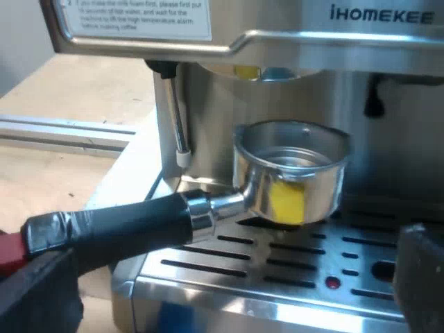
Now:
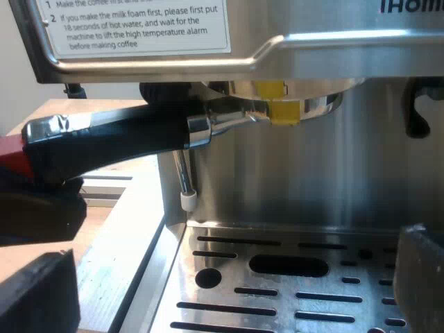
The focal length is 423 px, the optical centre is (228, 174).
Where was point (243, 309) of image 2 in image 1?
[222, 253]
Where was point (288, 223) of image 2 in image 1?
hidden
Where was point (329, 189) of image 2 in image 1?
hidden
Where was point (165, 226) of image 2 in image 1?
[162, 179]
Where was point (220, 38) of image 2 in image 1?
[203, 28]
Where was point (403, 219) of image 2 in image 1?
[372, 186]
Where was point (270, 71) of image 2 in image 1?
[244, 57]
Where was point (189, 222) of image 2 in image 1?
[183, 177]
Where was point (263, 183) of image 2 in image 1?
hidden
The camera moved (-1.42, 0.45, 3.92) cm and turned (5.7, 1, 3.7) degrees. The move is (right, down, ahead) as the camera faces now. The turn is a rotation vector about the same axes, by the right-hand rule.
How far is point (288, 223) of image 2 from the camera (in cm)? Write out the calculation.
Match in image 1: hidden, so can't triangulate
Depth ≈ 34.3 cm
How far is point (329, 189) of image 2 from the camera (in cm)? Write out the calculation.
Match in image 1: hidden, so can't triangulate
Depth ≈ 31.7 cm
